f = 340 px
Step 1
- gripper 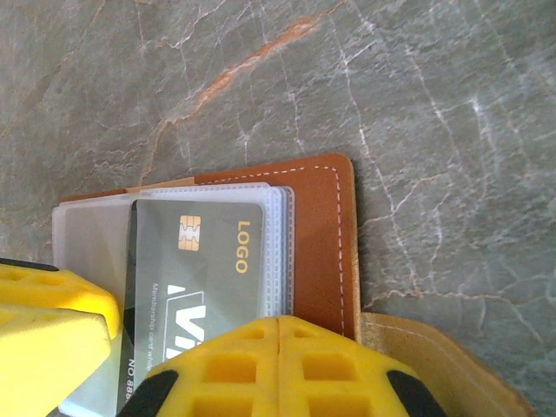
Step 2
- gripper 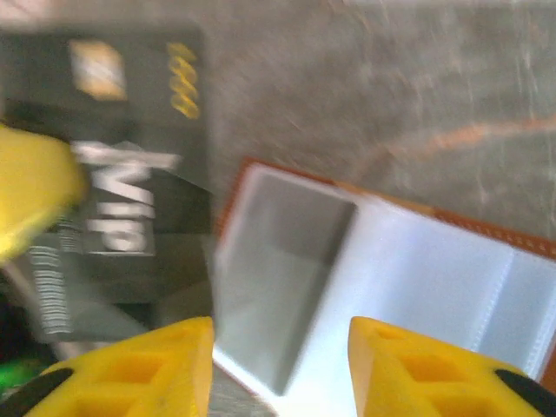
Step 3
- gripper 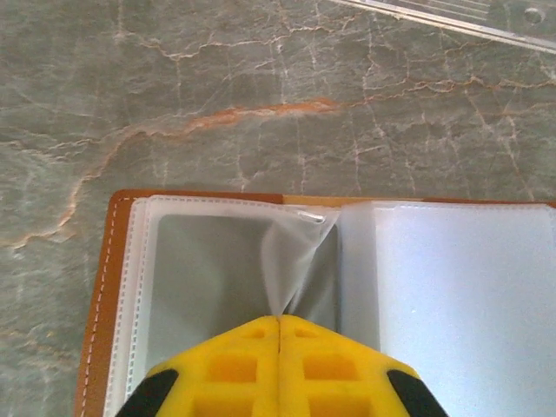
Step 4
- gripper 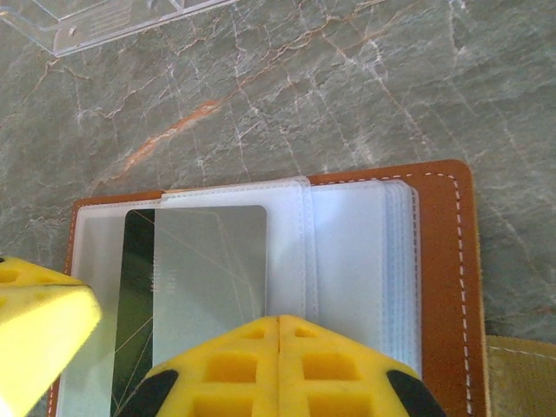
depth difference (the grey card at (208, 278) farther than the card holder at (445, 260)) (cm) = 2
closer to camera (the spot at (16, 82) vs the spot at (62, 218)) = spot at (62, 218)
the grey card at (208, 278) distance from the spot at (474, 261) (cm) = 7
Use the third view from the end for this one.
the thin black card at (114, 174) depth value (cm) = 9
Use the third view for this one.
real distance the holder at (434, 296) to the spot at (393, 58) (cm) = 8
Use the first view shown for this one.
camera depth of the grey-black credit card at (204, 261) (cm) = 11
